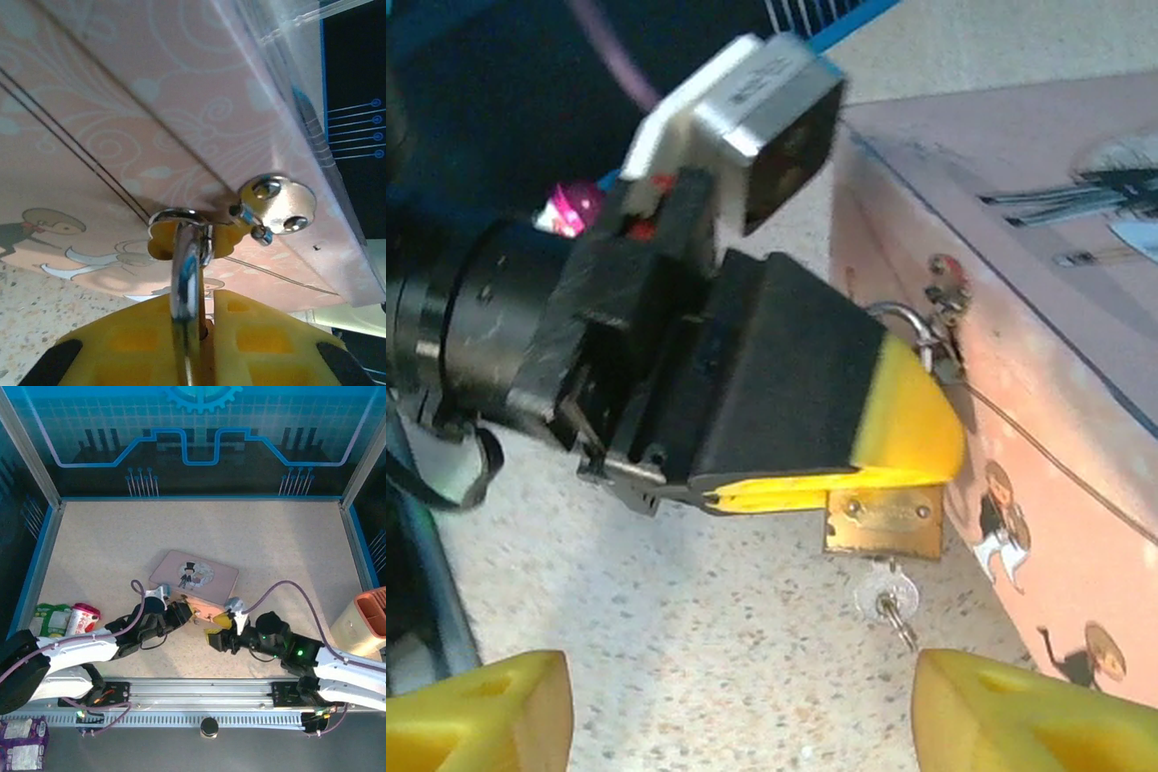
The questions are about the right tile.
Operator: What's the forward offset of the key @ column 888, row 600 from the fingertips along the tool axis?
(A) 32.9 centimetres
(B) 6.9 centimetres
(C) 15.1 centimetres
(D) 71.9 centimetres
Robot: (B)
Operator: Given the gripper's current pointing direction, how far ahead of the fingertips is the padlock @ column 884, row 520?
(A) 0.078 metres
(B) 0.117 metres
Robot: (A)
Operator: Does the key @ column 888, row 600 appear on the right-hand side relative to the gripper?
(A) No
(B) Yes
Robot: (B)
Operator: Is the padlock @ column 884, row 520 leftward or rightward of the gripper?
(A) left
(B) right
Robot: (B)
